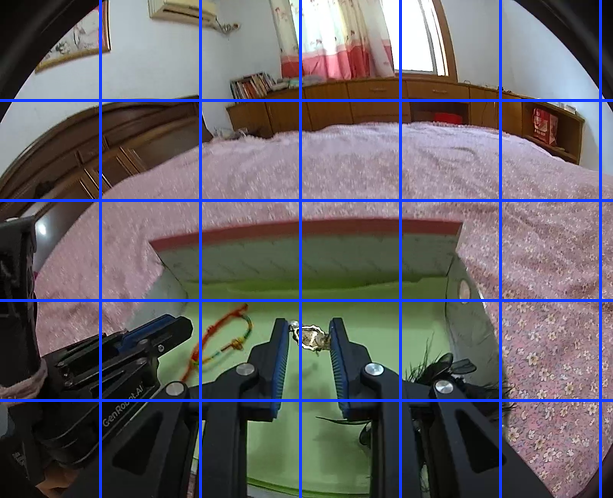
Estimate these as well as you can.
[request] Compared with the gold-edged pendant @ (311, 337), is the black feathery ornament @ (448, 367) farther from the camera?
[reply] no
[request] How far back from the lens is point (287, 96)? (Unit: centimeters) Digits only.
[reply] 168.3
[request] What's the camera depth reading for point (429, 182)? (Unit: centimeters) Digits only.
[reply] 30.5
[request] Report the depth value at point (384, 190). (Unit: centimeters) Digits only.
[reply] 32.4
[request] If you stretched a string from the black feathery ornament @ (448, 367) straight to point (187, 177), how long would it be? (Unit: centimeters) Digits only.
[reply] 74.2
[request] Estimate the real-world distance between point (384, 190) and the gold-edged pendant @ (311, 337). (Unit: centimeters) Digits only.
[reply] 28.0
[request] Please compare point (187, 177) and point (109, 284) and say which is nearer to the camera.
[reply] point (109, 284)
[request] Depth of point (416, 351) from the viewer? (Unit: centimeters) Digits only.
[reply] 15.8
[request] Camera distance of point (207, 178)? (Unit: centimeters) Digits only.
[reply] 53.6
